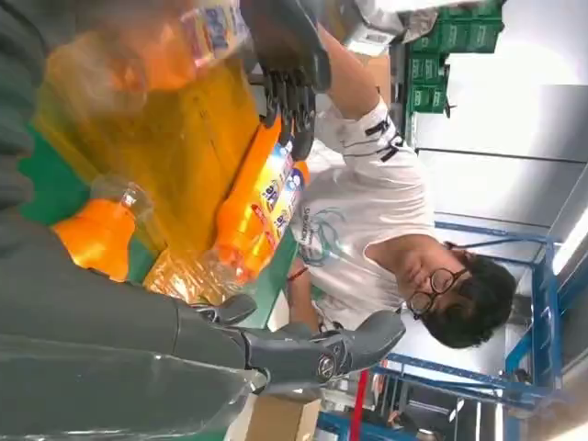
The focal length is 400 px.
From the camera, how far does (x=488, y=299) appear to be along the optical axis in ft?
2.425

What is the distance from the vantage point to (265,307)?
90.1 centimetres

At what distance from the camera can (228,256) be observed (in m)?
0.598

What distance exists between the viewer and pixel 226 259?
59.8 cm

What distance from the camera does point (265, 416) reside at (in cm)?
92.7
